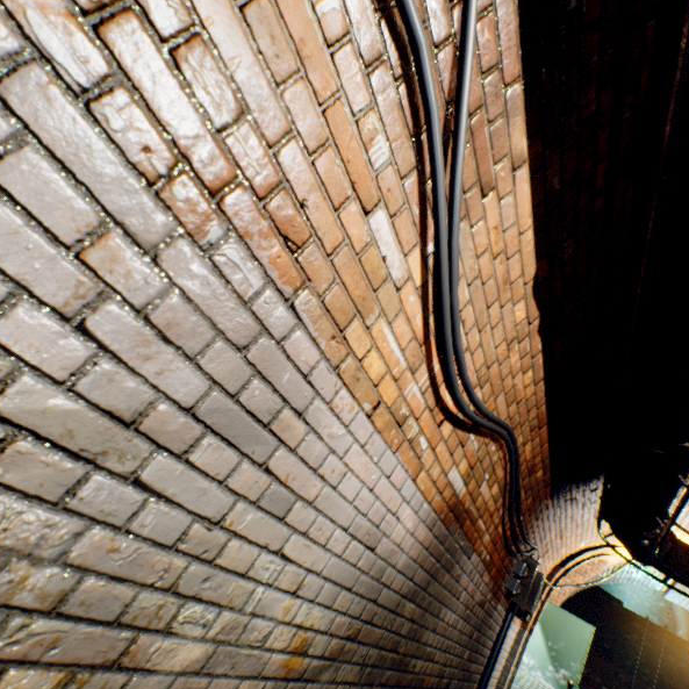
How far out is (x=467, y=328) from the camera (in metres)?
1.77

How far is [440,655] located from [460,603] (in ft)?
1.39

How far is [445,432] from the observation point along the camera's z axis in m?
1.94

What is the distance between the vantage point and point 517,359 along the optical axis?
226cm

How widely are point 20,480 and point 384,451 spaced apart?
3.87ft

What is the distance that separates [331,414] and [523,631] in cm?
672

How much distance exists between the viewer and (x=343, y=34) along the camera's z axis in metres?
0.91

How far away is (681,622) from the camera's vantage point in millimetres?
19557

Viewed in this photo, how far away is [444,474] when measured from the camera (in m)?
2.07

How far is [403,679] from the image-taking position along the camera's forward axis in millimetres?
2400

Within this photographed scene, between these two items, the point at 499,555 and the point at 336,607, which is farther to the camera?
the point at 499,555

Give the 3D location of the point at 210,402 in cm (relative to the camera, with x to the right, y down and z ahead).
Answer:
(-33, 14, 91)

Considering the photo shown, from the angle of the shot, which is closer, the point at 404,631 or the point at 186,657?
the point at 186,657

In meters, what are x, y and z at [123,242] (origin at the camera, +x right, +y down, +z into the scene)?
(-0.41, -0.19, 0.70)

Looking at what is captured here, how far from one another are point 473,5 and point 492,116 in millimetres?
350

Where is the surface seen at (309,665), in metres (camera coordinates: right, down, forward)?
(-0.14, 1.33, 1.51)

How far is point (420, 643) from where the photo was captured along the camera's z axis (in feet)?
8.13

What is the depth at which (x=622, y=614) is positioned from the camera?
11.4 m

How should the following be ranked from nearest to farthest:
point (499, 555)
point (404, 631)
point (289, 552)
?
1. point (289, 552)
2. point (404, 631)
3. point (499, 555)

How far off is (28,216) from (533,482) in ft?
13.2

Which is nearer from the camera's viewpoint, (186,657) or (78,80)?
(78,80)

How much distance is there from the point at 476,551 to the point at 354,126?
314 cm

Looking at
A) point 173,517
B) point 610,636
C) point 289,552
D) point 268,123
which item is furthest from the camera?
point 610,636
